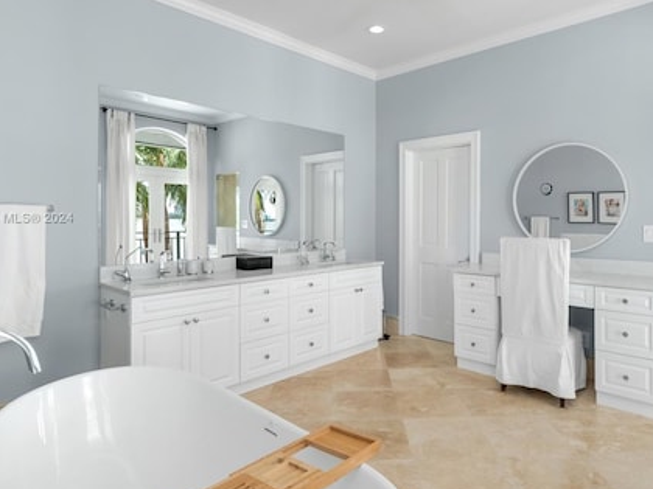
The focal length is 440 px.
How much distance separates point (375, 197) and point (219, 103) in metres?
2.04

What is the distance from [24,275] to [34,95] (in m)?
1.08

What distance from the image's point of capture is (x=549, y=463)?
225cm

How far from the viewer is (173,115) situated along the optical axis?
133 inches

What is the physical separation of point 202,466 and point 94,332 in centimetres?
148

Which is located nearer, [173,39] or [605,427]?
[605,427]

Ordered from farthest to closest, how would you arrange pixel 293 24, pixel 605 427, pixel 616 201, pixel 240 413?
pixel 293 24 → pixel 616 201 → pixel 605 427 → pixel 240 413

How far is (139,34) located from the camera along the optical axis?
3.15 metres

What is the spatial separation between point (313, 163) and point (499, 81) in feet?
6.35

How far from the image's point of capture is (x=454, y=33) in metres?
3.71

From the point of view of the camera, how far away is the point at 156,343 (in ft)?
9.34

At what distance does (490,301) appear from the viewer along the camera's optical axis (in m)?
3.40

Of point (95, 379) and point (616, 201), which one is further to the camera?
point (616, 201)

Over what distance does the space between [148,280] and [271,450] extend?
1.89m

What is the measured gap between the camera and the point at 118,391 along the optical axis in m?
2.26

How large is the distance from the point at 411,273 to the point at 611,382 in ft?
7.16

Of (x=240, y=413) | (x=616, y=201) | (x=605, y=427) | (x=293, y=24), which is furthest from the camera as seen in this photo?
(x=293, y=24)

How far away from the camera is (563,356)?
2843 millimetres

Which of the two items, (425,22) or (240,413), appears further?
(425,22)

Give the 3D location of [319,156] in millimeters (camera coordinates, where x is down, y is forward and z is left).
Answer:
(-908, 4378, 49)

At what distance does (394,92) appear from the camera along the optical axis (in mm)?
4665

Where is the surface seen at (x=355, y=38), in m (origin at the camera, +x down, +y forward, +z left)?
(-1.92, 3.91, -0.28)

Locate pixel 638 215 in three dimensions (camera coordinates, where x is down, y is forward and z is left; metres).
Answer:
(-0.22, 3.02, -2.34)
